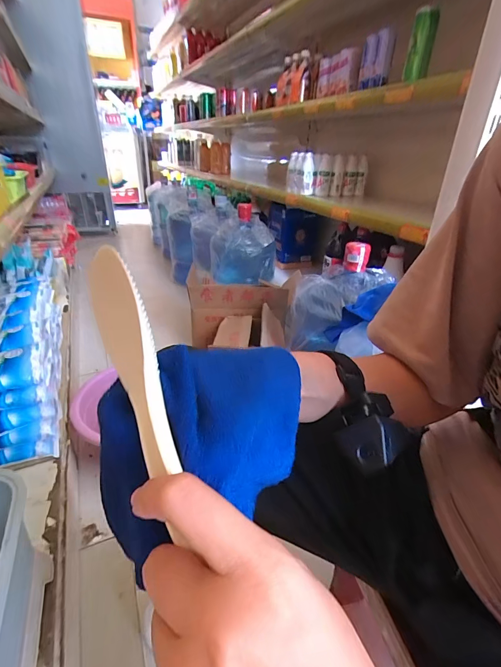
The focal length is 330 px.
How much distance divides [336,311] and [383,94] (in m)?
0.568

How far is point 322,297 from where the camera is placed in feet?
2.664

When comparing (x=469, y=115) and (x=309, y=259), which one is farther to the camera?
(x=309, y=259)

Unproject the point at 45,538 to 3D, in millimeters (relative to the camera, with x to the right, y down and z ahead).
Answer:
(-310, 311, 506)

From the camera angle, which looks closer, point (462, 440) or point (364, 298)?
point (462, 440)

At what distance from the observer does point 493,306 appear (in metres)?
0.248

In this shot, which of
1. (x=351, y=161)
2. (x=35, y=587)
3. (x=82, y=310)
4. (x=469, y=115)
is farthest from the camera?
(x=82, y=310)

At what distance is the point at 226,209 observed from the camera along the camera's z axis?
1597mm

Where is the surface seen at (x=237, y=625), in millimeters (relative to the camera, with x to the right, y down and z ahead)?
(-4, 84, 96)

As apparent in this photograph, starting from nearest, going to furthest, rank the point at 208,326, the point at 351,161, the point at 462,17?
the point at 462,17
the point at 208,326
the point at 351,161

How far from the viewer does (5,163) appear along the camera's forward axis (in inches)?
36.19

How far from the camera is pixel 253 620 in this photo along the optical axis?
0.318ft

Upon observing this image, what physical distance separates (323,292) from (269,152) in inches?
87.71

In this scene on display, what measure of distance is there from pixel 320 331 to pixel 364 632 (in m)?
0.551

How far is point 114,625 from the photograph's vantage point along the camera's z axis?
0.563 meters

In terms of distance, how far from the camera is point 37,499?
56.9 centimetres

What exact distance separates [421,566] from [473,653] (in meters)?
0.059

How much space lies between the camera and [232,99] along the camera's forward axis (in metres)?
1.958

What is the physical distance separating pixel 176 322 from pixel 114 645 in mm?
1136

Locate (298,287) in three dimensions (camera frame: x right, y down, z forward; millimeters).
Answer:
(124, -117, 854)

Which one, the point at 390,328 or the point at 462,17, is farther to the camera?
the point at 462,17

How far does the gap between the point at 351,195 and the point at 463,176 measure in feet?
2.551

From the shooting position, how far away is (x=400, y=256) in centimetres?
98.5
